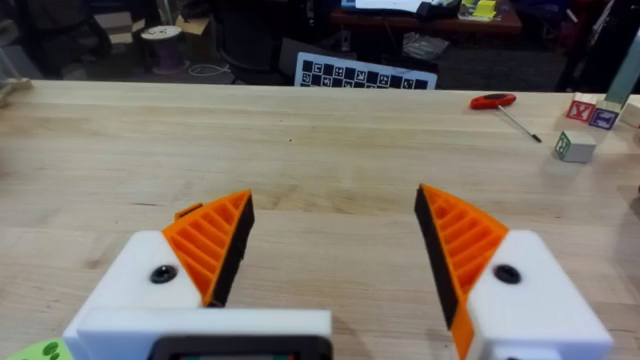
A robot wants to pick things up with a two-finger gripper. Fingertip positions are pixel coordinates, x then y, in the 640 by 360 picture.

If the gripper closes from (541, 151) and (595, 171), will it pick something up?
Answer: No

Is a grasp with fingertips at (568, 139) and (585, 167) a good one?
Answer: Yes

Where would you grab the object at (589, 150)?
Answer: [[546, 143], [599, 160]]

